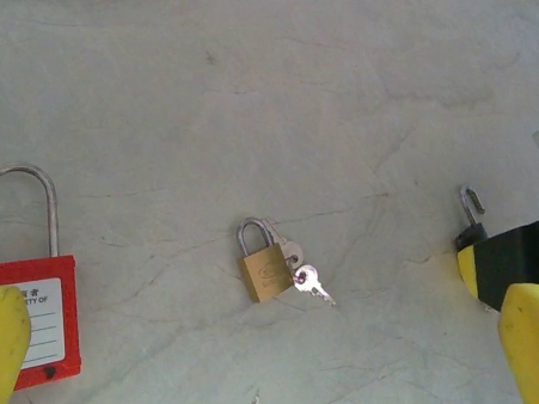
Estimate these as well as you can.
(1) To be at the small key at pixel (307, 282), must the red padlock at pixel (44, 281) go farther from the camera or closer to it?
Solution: Farther.
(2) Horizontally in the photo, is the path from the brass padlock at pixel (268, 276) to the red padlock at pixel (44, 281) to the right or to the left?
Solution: Left.
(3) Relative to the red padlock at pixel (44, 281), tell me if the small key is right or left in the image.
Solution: Right.
